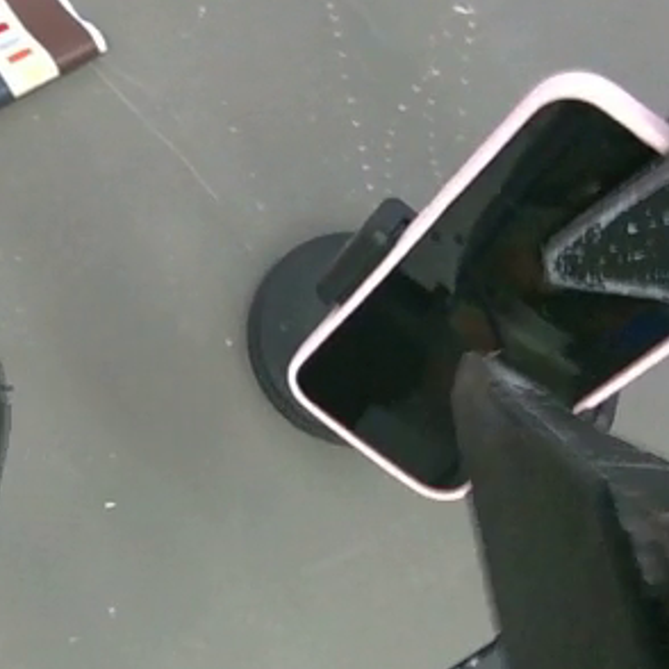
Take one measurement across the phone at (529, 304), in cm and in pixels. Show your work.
True span ~ 7.9 cm
Endpoints: (425, 210), (622, 387)
Span in pixels = sqrt((622 - 425)**2 + (387 - 210)**2) = 265 px
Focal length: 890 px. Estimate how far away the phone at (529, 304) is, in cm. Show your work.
Distance from the camera = focal length * true span / span in pixels = 890 * 7.9 / 265 = 26.5 cm
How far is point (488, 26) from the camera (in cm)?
54.2
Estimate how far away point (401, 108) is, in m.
0.52
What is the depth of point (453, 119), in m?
0.52
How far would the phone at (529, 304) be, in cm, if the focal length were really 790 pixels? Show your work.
Distance from the camera = focal length * true span / span in pixels = 790 * 7.9 / 265 = 23.6 cm
